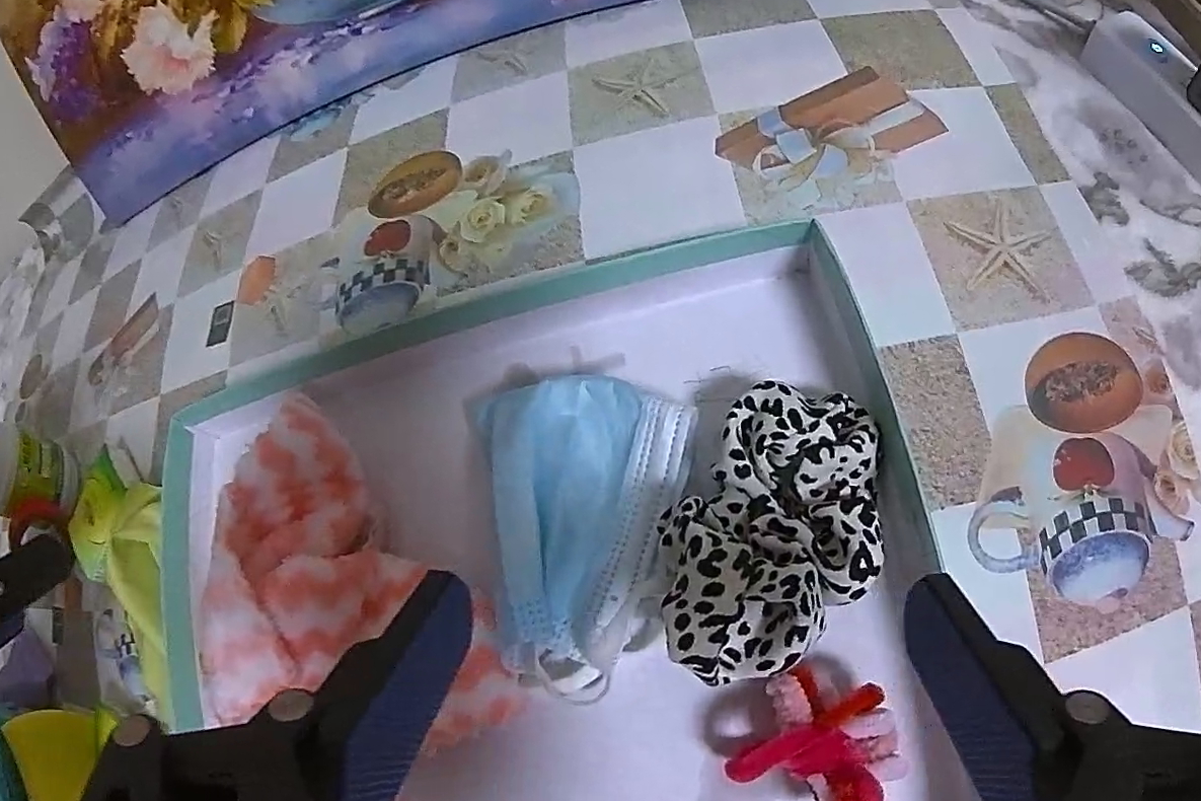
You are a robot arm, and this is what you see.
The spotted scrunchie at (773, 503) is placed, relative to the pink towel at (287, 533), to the right in this shot.
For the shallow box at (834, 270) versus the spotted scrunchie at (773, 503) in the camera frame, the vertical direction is up.
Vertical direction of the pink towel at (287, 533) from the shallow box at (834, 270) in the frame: down
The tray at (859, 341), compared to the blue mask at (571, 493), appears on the right side in the image.
